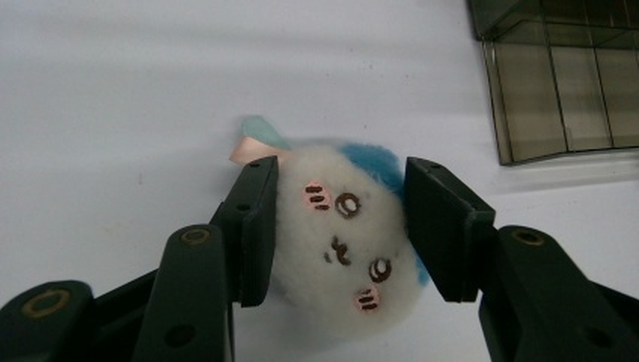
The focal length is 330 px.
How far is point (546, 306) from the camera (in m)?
0.052
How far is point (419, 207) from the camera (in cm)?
8.9
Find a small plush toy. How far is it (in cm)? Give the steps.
Position in the image: (348, 272)
Edges: (310, 146), (374, 331)
Span in pixels = √((374 - 310)² + (331 - 146)²) = 196 px
True span ≈ 5.4 cm
Distance = focal length · true span / span in pixels = 330 · 5.4 / 196 = 9.1 cm
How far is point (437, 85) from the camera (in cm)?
15.8
